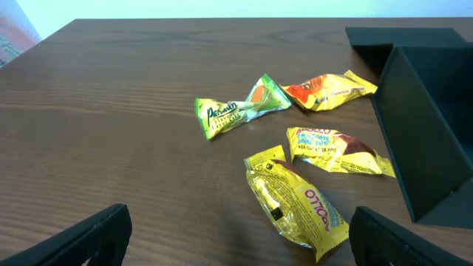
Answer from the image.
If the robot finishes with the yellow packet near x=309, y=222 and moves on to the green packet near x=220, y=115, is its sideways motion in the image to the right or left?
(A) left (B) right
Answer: A
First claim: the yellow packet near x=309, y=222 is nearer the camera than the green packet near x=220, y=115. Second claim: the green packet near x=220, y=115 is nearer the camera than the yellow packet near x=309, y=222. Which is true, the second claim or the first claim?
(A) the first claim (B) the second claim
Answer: A
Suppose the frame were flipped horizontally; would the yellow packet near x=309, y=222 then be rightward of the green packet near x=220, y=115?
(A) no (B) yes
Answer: A
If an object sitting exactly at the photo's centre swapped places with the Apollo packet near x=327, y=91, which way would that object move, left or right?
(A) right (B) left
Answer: A
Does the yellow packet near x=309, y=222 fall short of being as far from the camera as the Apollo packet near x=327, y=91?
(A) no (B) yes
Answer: B
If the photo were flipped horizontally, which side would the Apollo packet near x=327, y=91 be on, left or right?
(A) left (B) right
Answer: A
